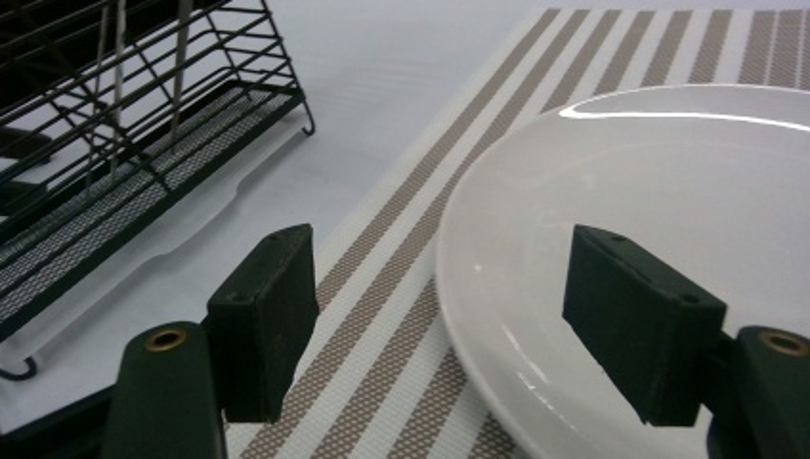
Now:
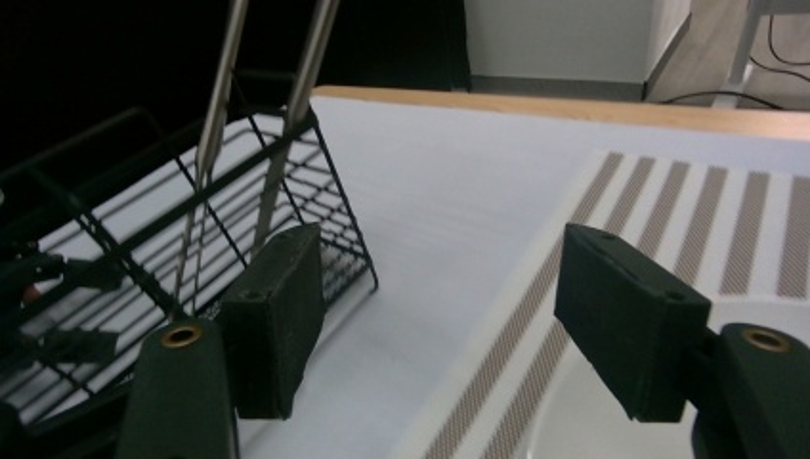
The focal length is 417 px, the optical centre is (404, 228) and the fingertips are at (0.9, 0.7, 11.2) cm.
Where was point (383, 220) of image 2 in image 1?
[323, 81]
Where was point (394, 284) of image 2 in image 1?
[332, 127]
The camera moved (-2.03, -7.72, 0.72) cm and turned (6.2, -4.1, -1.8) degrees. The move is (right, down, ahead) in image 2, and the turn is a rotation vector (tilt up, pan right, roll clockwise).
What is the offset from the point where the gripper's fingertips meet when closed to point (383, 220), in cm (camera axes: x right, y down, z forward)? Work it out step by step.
In image 1: (323, 81)
Lens distortion: small
With the camera's turn undone = (323, 81) rotated by (-6.2, 4.1, 1.8) degrees = (359, 129)
Shift in y = 129 - 220 = -91 px
Pixels from centre = 129 - 228 = -99 px
Depth = (focal length × move down - pixels from centre × move ahead) / shift = (417 × (-7.72) - (-99) × 0.72) / (-91) = (-3219.24 - (-71.28)) / (-91) = -3147.96 / (-91) = 34.6 cm
Right of the camera = (x - centre x) × depth / focal length = (383 - 404) × 34.6 / 417 = -1.7 cm
Down from the camera = (y - centre y) × depth / focal length = (220 - 228) × 34.6 / 417 = -0.7 cm
Offset = (right, down, depth) - fingertips = (-1.7, -0.7, 34.6) - (0.9, 0.7, 11.2) = (-2.6, -1.4, 23.4) cm
Between the fingers? no
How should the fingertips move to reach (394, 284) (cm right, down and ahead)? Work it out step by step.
In image 1: (332, 127)
Lens distortion: small
With the camera's turn undone = (332, 127) rotated by (-6.2, 4.1, 1.8) degrees = (366, 173)
Shift in y = 173 - 284 = -111 px
Pixels from centre = 173 - 228 = -55 px
Depth = (focal length × move down - pixels from centre × move ahead) / shift = (417 × (-7.72) - (-55) × 0.72) / (-111) = (-3219.24 - (-39.6)) / (-111) = -3179.64 / (-111) = 28.6 cm
Right of the camera = (x - centre x) × depth / focal length = (394 - 404) × 28.6 / 417 = -0.7 cm
Down from the camera = (y - centre y) × depth / focal length = (284 - 228) × 28.6 / 417 = 3.8 cm
Offset = (right, down, depth) - fingertips = (-0.7, 3.8, 28.6) - (0.9, 0.7, 11.2) = (-1.6, 3.1, 17.4) cm
Between the fingers? no
